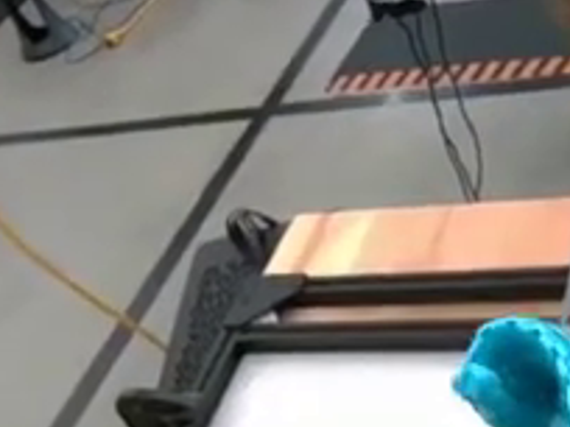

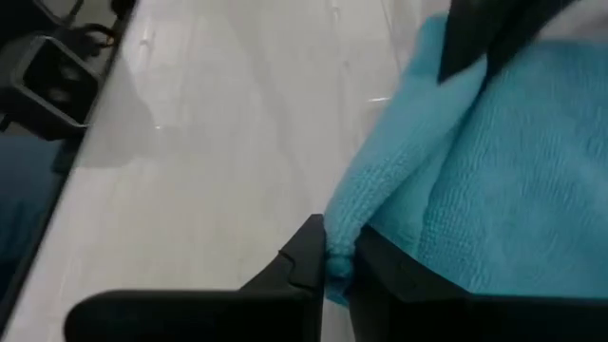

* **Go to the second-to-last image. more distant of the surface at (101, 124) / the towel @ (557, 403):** The surface at (101, 124).
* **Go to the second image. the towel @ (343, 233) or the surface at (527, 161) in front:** The towel @ (343, 233).
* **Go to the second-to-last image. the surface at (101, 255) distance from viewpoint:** 272 cm.
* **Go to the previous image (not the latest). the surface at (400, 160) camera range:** 249 cm.
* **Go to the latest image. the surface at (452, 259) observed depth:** 13 cm.
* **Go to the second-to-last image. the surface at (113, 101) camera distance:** 349 cm.
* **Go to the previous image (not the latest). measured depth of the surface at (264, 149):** 281 cm.
